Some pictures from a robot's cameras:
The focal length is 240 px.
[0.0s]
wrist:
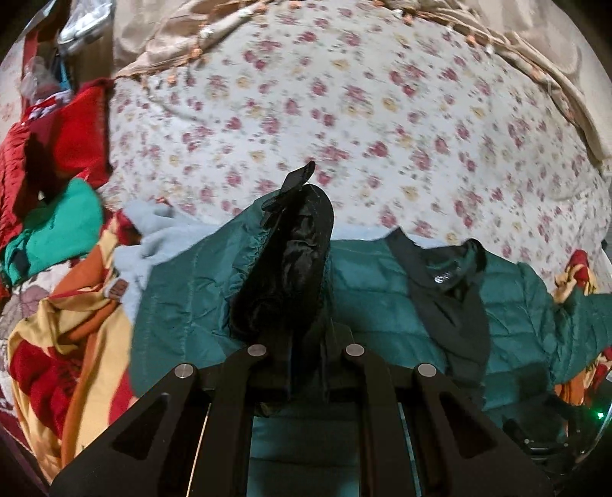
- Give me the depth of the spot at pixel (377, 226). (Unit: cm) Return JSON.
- {"answer_cm": 34.8}
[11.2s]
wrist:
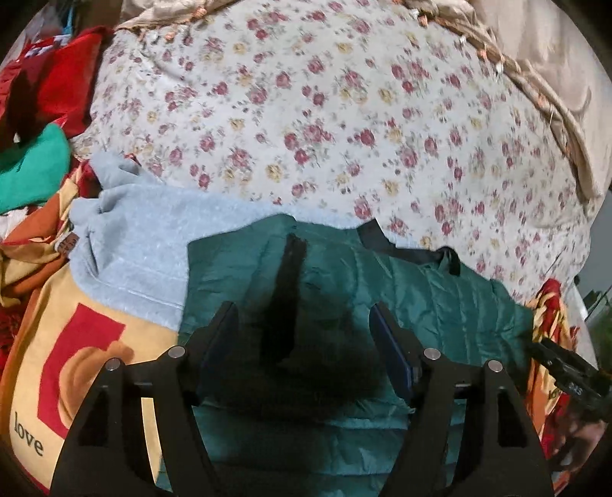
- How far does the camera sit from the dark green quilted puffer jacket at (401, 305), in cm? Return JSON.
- {"answer_cm": 20.4}
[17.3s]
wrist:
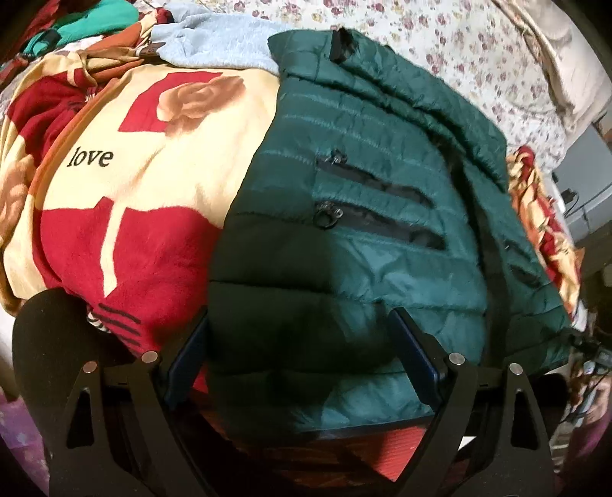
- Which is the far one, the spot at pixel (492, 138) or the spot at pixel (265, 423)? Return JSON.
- {"answer": "spot at pixel (492, 138)"}
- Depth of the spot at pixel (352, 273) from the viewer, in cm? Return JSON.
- {"answer_cm": 13.3}
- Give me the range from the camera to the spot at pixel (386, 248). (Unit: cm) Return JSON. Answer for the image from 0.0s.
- {"answer_cm": 30.0}
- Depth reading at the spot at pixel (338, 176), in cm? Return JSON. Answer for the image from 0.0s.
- {"answer_cm": 35.2}
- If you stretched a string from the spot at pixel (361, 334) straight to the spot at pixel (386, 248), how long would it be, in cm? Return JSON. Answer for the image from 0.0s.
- {"answer_cm": 12.1}
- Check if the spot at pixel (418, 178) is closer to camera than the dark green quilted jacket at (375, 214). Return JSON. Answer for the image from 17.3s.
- {"answer": false}
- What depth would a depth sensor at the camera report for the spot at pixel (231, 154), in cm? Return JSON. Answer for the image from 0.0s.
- {"answer_cm": 37.7}
